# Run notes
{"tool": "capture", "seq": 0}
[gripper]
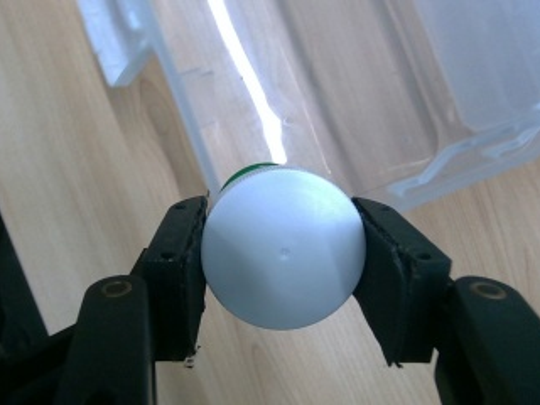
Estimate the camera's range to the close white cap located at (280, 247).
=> The close white cap located at (280, 247) sits 8.8 centimeters from the camera.
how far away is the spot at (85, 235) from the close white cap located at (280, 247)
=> A straight line from the close white cap located at (280, 247) to the spot at (85, 235) would be 21.8 centimeters long.
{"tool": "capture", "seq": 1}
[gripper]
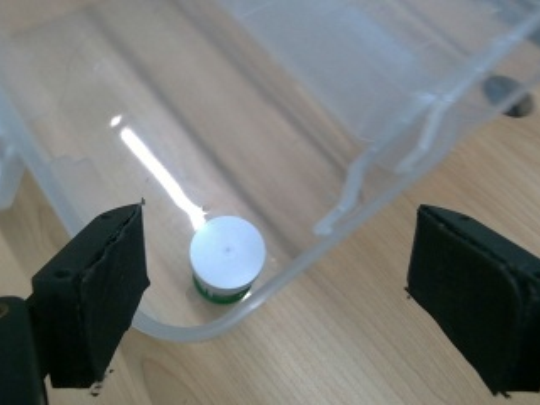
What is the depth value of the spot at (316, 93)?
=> In this image, the depth of the spot at (316, 93) is roughly 31.8 centimeters.
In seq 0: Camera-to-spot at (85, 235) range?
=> The camera's distance to the spot at (85, 235) comes out to 25.7 centimeters.
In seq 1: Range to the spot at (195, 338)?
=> The camera sees the spot at (195, 338) at a depth of 22.1 centimeters.
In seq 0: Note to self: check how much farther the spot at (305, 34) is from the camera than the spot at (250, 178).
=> The additional distance from the camera to the spot at (305, 34), beyond the spot at (250, 178), is 19.5 centimeters.
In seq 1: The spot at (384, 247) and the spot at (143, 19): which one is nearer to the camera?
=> Of the spot at (384, 247) and the spot at (143, 19), the one in front from the camera's view is the spot at (384, 247).
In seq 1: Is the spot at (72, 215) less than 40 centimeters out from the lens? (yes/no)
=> yes
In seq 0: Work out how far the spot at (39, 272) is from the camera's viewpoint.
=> From where the picture was taken, the spot at (39, 272) is about 25.2 centimeters away.
